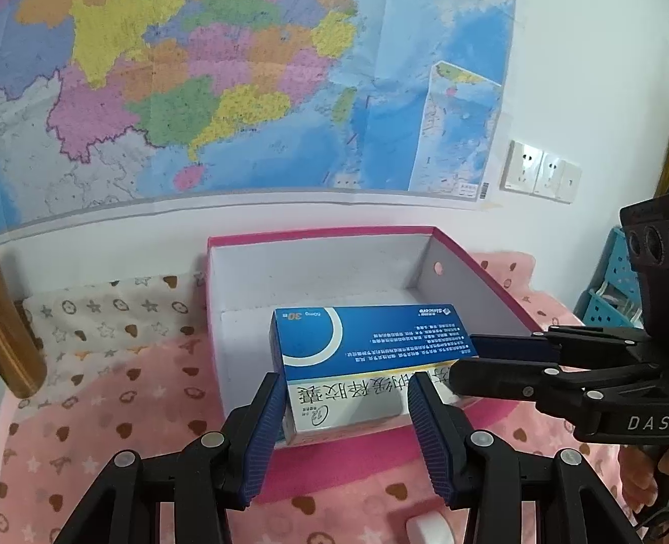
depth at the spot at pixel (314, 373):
12 cm
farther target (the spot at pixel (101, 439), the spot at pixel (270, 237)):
the spot at pixel (270, 237)
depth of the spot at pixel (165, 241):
33 cm
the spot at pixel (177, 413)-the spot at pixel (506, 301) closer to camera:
the spot at pixel (177, 413)
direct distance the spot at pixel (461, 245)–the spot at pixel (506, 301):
20 cm
